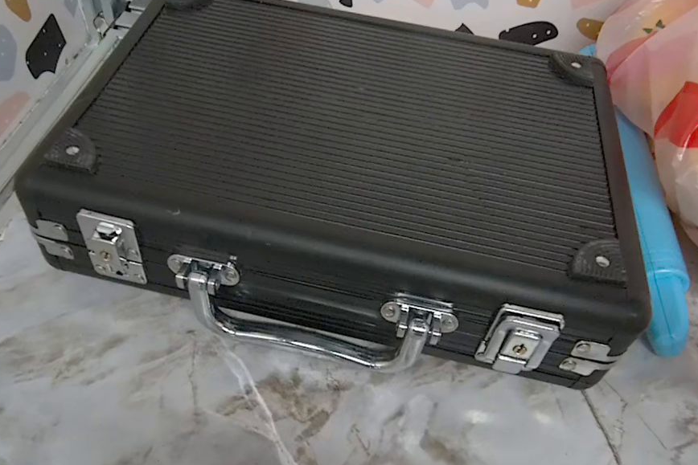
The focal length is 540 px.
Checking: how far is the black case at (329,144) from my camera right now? 0.271 m
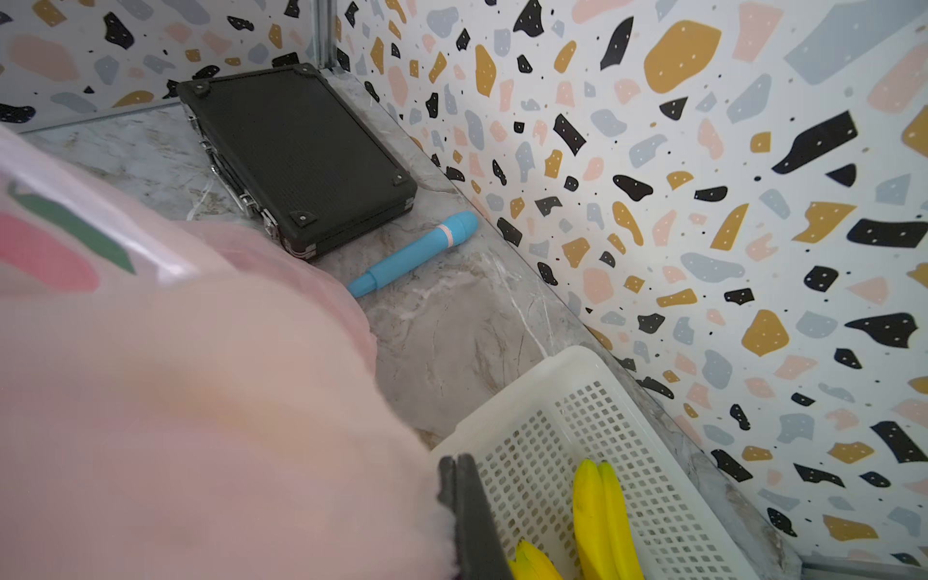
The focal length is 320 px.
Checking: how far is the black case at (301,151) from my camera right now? 0.459 m
